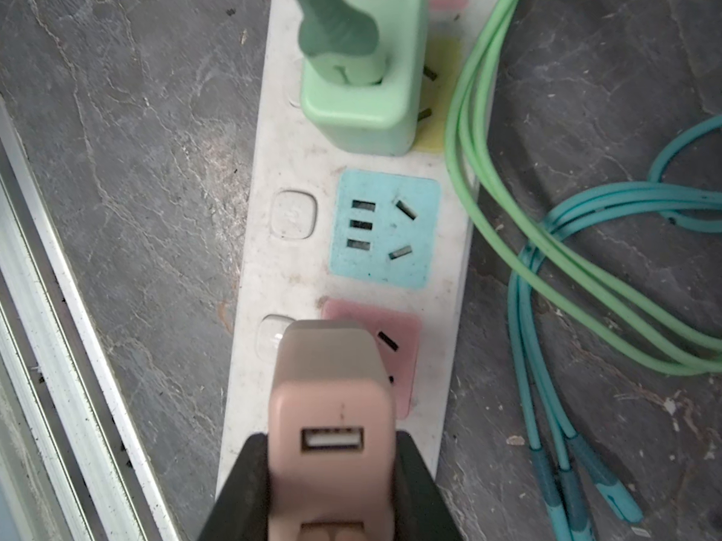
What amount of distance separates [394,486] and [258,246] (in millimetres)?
85

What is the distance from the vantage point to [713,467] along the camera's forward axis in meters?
0.161

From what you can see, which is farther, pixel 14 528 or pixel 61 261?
pixel 14 528

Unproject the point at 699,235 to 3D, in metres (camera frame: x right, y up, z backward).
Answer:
(0.118, 0.012, -0.151)

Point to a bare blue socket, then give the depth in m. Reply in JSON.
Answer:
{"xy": [383, 230], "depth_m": 0.136}

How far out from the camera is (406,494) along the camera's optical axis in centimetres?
8.2

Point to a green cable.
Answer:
(329, 17)

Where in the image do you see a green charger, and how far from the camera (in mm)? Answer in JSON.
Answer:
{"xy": [365, 80], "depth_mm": 83}

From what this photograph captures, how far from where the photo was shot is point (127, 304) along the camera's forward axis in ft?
0.614

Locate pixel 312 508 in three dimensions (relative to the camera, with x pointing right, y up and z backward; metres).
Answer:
(-0.010, -0.044, -0.084)

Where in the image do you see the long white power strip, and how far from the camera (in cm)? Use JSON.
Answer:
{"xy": [265, 237], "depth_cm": 14.2}

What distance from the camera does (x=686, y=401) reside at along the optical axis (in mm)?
159

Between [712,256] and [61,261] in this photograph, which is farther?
[61,261]

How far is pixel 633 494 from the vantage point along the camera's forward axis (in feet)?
0.545

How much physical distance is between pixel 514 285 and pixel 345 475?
0.101 m

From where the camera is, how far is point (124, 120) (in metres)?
0.176

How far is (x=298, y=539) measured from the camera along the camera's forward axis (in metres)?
0.082

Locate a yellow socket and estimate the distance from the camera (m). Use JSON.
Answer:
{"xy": [443, 66], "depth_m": 0.126}

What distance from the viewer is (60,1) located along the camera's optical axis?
17.3 cm

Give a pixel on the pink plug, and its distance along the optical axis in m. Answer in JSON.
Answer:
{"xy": [327, 375], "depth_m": 0.085}

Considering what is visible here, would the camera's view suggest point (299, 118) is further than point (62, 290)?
No

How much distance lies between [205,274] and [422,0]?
0.138m

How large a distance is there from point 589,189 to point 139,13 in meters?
0.201
